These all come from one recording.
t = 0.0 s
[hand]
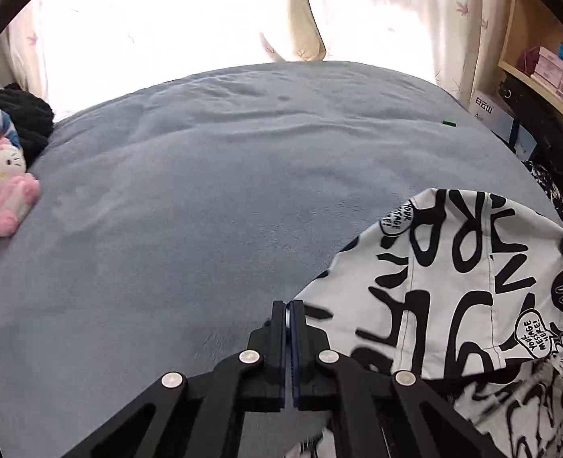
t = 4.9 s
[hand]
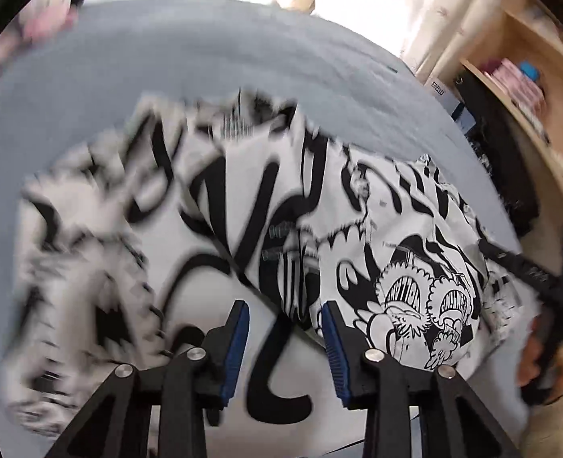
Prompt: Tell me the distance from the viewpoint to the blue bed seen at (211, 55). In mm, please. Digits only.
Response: 279

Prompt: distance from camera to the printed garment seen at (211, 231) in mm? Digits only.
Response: 155

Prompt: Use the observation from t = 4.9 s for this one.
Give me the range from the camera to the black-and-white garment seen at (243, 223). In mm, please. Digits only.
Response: 149

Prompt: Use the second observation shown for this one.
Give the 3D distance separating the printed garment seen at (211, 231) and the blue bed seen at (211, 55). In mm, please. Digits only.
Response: 285

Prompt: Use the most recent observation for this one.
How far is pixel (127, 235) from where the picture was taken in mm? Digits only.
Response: 132

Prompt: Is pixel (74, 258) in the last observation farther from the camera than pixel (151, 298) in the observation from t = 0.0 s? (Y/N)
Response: N

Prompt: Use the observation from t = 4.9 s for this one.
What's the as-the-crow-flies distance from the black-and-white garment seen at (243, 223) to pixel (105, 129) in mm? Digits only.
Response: 166

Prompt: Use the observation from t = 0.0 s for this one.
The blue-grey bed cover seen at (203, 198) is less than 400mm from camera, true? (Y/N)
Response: Y

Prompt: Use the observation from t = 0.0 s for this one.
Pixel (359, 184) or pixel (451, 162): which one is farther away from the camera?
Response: pixel (451, 162)

